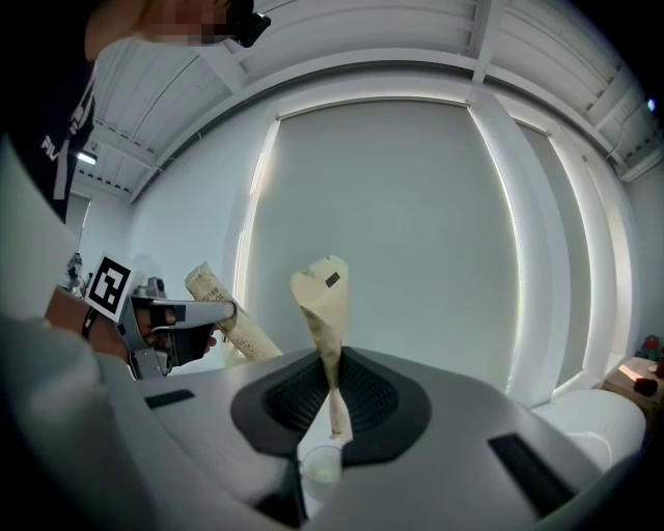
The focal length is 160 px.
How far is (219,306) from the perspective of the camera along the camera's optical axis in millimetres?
174

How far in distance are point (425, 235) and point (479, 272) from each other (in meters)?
0.333

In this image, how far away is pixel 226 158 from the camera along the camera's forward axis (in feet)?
3.106

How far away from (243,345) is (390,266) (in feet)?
2.195

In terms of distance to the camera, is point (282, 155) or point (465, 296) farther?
point (282, 155)

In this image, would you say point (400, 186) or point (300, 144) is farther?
point (300, 144)

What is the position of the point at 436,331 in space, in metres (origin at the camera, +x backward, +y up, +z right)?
(-0.626, -0.298, 0.477)

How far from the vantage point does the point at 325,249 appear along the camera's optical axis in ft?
2.622

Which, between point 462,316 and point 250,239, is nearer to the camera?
point 462,316

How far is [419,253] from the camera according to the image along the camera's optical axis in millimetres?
690

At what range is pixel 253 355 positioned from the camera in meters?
0.187

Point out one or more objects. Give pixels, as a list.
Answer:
- cup (320, 465)

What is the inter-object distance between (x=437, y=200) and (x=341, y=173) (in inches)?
21.65

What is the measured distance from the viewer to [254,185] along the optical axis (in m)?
0.923

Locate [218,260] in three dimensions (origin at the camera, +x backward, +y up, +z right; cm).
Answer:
(-83.0, 4.1, -70.4)

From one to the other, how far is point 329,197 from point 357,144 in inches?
16.82

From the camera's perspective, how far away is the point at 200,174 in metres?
0.953

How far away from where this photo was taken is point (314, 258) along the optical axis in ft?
2.640
